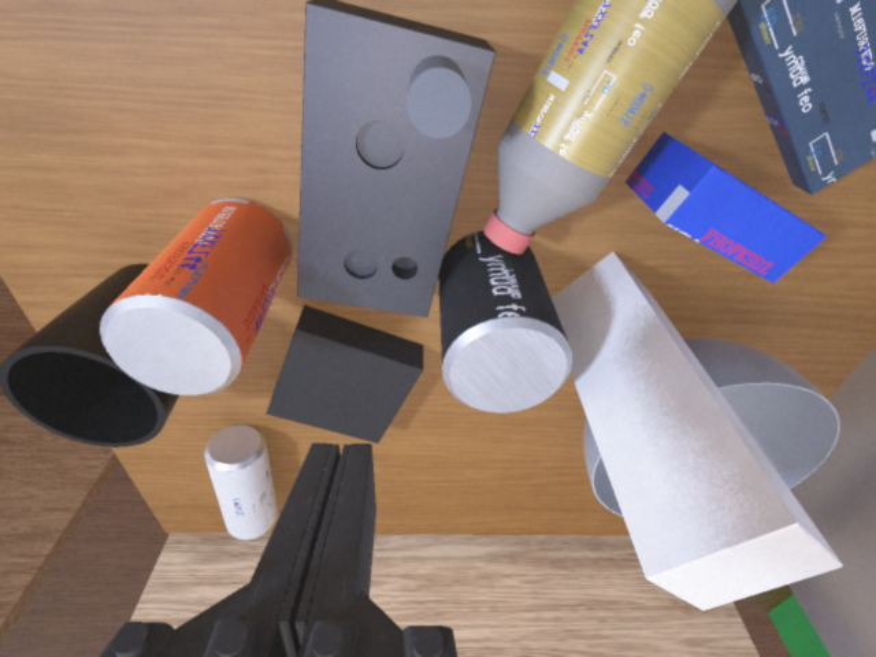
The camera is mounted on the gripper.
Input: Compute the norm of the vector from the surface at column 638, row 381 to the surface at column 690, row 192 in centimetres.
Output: 10.5 centimeters
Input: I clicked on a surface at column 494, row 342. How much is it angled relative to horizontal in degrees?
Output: 0°
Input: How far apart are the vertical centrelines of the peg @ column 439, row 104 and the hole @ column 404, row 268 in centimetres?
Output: 10.2 centimeters
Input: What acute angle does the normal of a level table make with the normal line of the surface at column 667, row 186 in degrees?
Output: 90°
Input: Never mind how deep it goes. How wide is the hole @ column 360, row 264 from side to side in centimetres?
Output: 2.1 centimeters
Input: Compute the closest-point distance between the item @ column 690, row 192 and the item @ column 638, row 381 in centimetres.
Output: 4.4 centimeters
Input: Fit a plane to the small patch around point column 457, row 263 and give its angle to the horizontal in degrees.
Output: 90°
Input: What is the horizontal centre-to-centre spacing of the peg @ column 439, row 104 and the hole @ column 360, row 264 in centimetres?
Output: 10.8 centimeters
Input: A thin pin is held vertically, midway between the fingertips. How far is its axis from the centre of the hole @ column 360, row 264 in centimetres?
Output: 4.3 centimeters
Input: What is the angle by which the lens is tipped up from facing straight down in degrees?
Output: 38°
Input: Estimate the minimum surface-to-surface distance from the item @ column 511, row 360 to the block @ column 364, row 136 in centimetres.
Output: 0.6 centimeters
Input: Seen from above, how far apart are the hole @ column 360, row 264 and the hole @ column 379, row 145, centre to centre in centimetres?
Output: 7.3 centimeters
